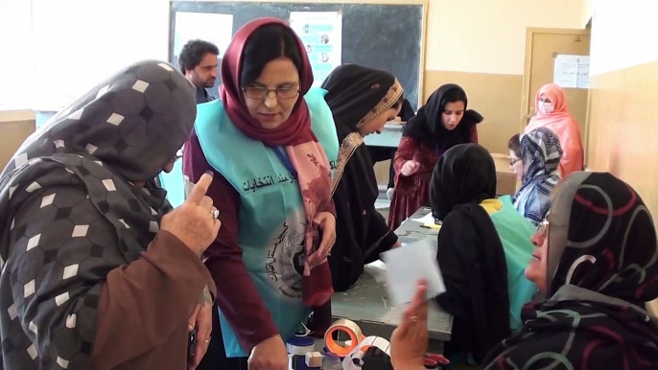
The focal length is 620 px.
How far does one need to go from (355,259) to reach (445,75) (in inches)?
165

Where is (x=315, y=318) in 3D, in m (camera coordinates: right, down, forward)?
(-0.04, 0.35, 1.62)

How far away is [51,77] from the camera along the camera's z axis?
655cm

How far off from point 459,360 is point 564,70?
330cm

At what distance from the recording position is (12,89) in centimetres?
514

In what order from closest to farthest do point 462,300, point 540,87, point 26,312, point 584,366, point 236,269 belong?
point 26,312, point 584,366, point 236,269, point 462,300, point 540,87

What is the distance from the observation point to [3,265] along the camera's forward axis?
36.1 inches

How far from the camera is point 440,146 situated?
4004 mm

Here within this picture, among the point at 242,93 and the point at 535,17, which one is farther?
the point at 535,17

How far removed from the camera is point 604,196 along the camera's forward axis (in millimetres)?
1110

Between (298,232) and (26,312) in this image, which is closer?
(26,312)

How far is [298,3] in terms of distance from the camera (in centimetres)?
603

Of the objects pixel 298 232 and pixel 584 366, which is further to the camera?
pixel 298 232

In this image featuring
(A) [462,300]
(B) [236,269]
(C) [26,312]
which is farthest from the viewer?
(A) [462,300]

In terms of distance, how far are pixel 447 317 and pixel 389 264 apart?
82 cm

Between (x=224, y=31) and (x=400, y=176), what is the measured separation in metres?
3.15

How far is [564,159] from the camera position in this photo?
3.88m

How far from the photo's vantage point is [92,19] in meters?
6.54

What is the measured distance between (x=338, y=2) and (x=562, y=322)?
526 centimetres

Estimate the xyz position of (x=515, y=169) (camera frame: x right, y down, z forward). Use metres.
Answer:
(0.98, -0.08, 3.27)

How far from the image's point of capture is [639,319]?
3.42ft

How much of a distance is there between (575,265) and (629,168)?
116 cm

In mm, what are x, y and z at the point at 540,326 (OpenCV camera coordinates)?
(368, 246, 1082)
